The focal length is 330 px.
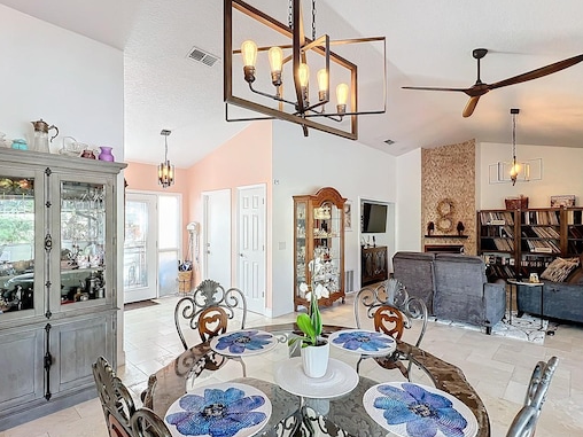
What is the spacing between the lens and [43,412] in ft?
8.24

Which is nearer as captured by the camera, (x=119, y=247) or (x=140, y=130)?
(x=119, y=247)

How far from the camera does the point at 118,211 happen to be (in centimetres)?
350

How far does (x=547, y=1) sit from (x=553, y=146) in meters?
6.04

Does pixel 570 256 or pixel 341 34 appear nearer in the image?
pixel 341 34

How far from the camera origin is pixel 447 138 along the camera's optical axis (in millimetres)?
7860

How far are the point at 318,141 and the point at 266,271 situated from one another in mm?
2609

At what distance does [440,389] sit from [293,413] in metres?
0.67

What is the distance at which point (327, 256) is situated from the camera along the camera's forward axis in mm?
5861

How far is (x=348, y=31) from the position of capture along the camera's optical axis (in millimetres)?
3623

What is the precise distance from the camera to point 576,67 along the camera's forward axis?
3.34 m

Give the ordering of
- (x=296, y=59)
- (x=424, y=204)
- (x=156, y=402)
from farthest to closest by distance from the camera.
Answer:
(x=424, y=204) > (x=296, y=59) > (x=156, y=402)

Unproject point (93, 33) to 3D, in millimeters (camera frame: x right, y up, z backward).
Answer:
(-1847, 1715, -3134)

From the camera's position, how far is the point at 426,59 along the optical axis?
12.9 feet

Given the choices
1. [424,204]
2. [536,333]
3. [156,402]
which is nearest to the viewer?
[156,402]

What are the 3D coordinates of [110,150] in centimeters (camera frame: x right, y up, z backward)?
(-170, 63, -312)

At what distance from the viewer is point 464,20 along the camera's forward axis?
295cm

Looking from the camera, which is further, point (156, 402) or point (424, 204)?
point (424, 204)

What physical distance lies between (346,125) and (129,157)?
4017mm

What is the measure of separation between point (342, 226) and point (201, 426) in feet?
17.2

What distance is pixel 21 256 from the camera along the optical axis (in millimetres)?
2542

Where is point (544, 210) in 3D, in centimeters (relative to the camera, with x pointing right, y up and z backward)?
(538, 15, -714)

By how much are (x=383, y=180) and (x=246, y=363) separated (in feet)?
23.8
